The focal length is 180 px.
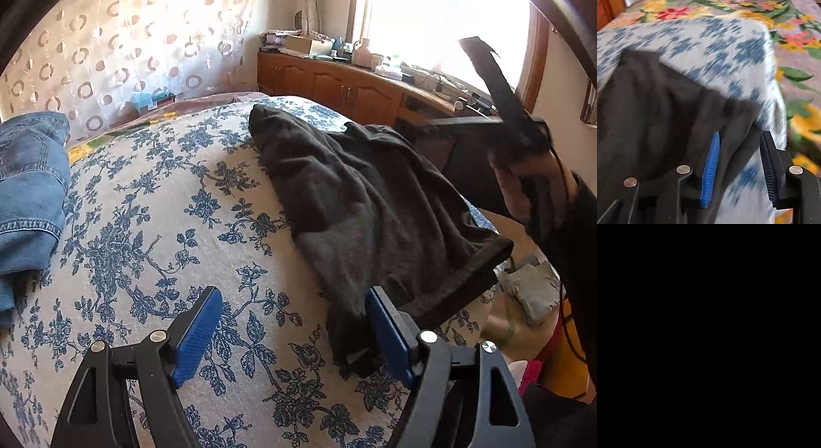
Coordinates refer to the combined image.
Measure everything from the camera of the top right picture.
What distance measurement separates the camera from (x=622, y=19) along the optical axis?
103.0 cm

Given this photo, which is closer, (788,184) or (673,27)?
(788,184)

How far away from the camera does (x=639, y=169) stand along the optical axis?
5.82 inches

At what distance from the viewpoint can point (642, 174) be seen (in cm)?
14.5

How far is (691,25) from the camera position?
0.308 metres

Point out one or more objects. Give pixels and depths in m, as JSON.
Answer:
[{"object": "pants", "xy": [648, 113], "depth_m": 0.175}, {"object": "floral blanket", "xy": [813, 67], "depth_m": 0.566}, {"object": "bedspread", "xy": [712, 49], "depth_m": 0.255}]

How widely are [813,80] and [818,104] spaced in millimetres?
107

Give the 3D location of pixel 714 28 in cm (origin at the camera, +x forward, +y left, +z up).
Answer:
(29.1, -0.7, 14.7)

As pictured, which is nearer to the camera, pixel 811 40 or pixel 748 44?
pixel 748 44

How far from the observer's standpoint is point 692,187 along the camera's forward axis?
7.5cm

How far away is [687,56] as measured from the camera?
0.834 ft

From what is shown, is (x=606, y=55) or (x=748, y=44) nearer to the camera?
(x=748, y=44)

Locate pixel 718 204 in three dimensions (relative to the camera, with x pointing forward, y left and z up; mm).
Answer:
(138, -5, -78)

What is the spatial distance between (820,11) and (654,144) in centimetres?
119.2

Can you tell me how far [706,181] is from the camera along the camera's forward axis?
77 mm

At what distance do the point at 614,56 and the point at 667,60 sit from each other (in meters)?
0.125

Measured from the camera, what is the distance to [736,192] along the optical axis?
0.143 m

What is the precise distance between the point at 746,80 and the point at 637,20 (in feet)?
3.516
